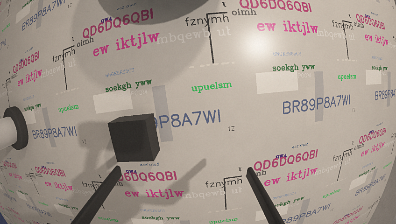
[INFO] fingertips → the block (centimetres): 7.8
